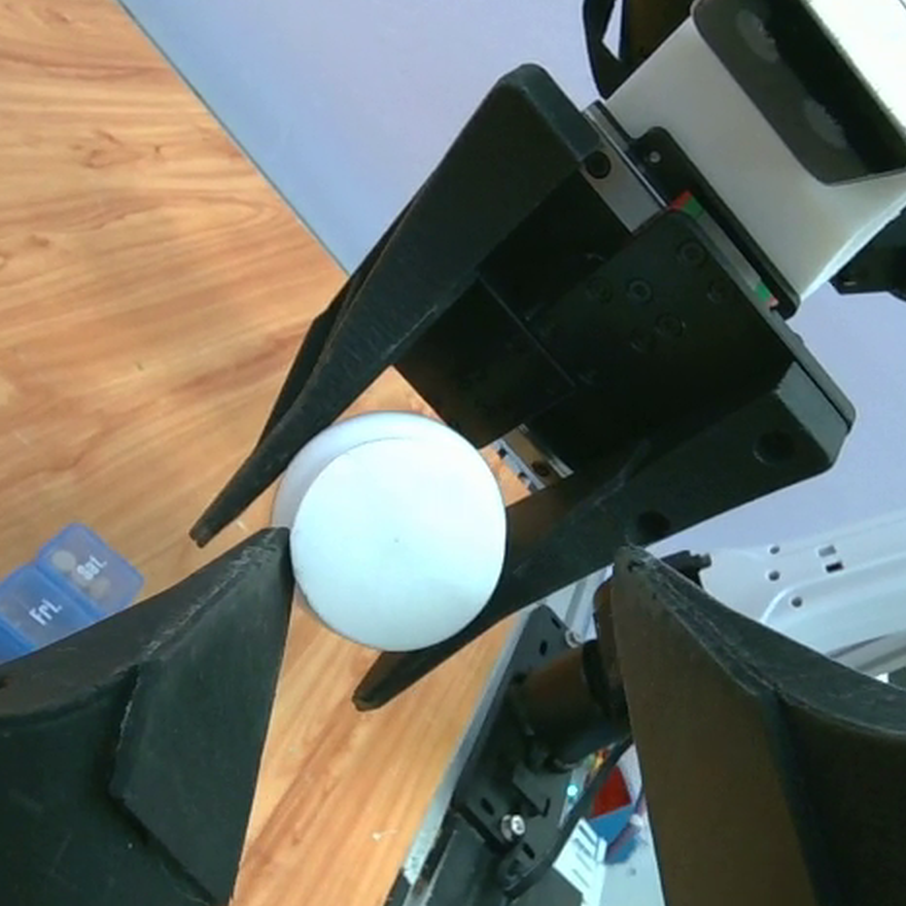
Give the distance from the end effector fingertips to the white cap @ <389, 500>. -> Roughly 2.2cm.
